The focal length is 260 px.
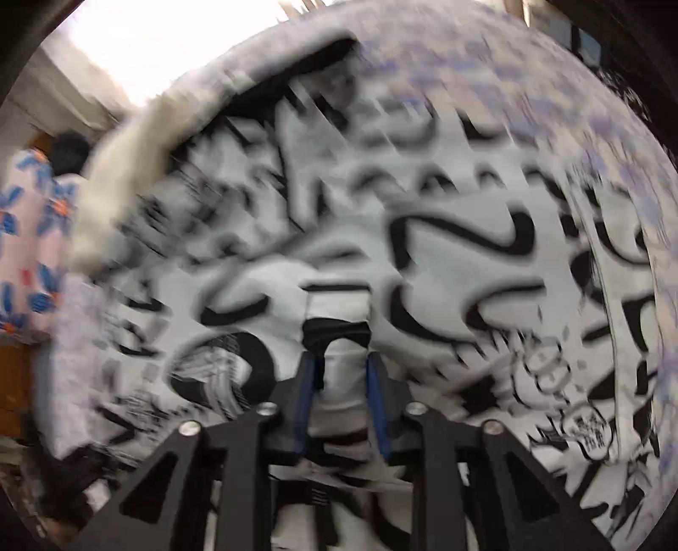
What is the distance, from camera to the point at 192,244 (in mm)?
257

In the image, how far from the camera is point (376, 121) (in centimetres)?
23.1

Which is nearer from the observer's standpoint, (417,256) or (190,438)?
(190,438)

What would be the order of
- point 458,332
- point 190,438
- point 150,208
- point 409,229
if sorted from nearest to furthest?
point 190,438, point 458,332, point 409,229, point 150,208

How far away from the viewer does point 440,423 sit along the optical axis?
0.227 feet

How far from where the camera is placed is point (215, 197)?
251 mm

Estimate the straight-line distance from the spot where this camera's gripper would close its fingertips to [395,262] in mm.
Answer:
92

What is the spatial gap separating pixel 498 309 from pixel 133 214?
388mm

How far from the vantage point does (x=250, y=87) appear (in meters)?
0.231

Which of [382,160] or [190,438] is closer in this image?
[190,438]

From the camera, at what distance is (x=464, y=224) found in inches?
7.22

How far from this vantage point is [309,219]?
0.732 feet

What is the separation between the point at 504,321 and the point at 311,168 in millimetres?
220

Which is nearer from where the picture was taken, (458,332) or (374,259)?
(458,332)

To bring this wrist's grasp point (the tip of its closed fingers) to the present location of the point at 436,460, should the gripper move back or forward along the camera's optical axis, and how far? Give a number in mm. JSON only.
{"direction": "back", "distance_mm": 75}

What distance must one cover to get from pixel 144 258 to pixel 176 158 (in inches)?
5.99

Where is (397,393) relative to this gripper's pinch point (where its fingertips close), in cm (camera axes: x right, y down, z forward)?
(2.1, 0.2, -4.1)

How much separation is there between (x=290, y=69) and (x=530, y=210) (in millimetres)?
302

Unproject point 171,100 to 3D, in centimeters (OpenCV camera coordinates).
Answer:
(-25.6, -29.0, 25.6)

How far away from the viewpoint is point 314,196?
22.9 centimetres

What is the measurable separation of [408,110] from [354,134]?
7.1cm

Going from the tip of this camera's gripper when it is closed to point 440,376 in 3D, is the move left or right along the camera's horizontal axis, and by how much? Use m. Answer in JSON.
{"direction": "right", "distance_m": 0.068}

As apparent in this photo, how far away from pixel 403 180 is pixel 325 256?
0.097 m

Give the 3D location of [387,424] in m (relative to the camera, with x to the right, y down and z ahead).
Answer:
(0.016, 0.043, 0.073)

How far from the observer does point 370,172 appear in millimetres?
221

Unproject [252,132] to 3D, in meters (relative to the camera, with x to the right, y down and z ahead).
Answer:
(-0.102, -0.187, 0.256)

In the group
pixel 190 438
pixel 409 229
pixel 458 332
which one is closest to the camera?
pixel 190 438
